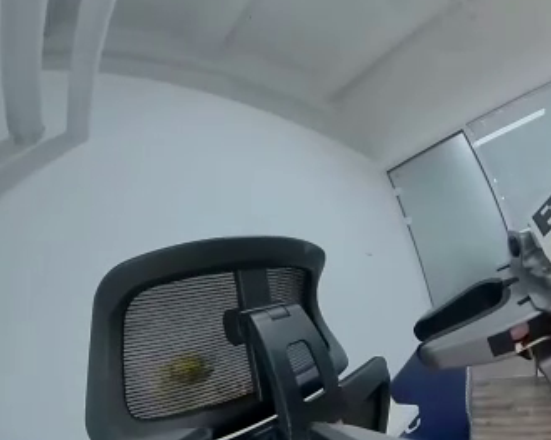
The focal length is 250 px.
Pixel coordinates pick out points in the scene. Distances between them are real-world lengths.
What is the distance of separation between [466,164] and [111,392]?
9.269 ft

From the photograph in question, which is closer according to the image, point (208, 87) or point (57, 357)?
point (57, 357)

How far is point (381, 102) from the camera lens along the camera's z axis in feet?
8.65

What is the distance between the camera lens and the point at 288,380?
0.16 meters

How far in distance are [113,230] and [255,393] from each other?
0.83m

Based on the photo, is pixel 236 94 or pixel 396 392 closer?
pixel 396 392

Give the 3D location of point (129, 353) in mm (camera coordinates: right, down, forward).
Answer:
(-129, 111, 177)

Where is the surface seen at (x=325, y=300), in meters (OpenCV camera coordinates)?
(0.278, 0.422, 1.305)

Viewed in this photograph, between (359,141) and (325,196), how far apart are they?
4.396ft

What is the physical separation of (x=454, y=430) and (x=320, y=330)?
29.37 inches

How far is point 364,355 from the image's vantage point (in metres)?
1.31

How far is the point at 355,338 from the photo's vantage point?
4.356 feet

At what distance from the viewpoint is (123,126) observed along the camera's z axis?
1049mm

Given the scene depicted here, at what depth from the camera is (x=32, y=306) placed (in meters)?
0.53

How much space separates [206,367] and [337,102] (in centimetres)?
319.4

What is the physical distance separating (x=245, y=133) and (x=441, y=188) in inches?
74.87

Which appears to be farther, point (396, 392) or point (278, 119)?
point (278, 119)

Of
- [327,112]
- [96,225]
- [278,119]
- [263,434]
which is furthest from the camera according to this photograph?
[327,112]

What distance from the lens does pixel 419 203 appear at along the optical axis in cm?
244.0

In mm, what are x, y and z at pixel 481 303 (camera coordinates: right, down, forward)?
(204, 67, 204)

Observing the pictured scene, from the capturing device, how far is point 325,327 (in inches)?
13.93

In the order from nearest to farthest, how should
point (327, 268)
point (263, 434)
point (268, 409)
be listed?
point (263, 434), point (268, 409), point (327, 268)

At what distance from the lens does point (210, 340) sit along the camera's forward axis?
0.21m
